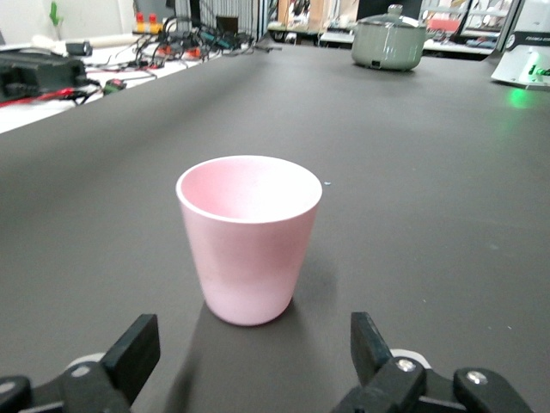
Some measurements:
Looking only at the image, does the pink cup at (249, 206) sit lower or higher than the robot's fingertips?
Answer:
higher
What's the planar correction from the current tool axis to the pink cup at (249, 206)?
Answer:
left: 0.8 centimeters / up: 6.0 centimeters
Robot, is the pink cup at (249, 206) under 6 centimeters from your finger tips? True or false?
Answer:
false
